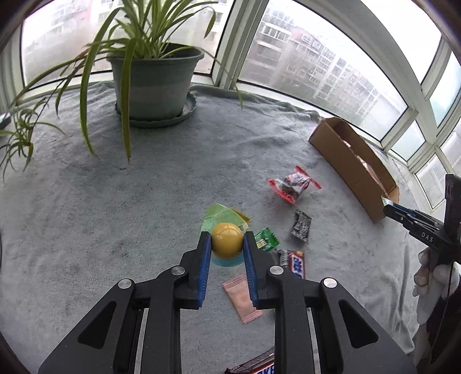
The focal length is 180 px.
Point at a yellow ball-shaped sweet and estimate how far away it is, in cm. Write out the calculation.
Pixel: (226, 235)
Edge pixels: (227, 222), (227, 259)
Span in the image = 259 - 222 = 37 px
Actual span: about 2.6 cm
Depth = focal length * actual span / span in the image = 180 * 2.6 / 37 = 12.6 cm
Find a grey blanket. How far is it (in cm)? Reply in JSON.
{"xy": [82, 223], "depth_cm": 14.0}
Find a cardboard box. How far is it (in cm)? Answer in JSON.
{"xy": [330, 133], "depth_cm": 30.3}
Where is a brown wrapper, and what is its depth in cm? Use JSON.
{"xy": [236, 287], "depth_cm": 15.3}
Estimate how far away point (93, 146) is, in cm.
19.6
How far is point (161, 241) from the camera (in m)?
0.161
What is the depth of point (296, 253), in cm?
17.3
